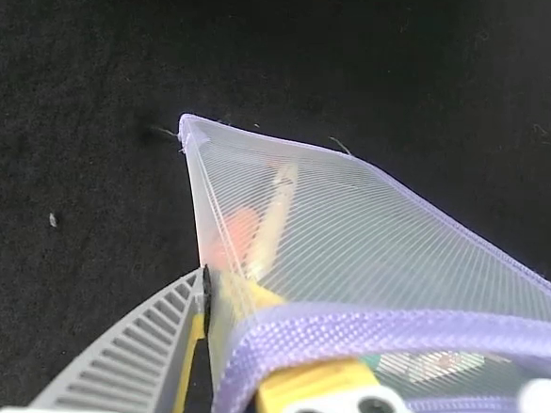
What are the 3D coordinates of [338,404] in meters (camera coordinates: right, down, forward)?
(0.011, 0.034, 0.074)

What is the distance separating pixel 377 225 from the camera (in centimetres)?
23.7

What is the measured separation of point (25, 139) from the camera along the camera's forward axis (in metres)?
0.26

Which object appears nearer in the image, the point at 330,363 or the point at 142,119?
the point at 330,363

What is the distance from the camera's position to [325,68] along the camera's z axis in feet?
1.00

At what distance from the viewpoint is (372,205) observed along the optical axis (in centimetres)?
25.3

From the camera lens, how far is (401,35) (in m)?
0.32

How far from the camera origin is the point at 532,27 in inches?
13.79

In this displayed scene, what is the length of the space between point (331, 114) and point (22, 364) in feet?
0.83

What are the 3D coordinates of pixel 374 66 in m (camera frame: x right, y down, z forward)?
(0.071, -0.102, 0.314)

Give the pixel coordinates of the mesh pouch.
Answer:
(362, 242)

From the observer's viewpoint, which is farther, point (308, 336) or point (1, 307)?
point (1, 307)

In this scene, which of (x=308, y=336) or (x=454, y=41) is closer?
(x=308, y=336)

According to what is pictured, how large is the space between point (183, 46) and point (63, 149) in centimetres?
10.2

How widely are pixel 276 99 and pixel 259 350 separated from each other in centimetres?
23.3

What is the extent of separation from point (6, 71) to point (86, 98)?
0.05 metres

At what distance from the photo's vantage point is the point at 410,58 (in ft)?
1.06

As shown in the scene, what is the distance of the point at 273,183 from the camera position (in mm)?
245
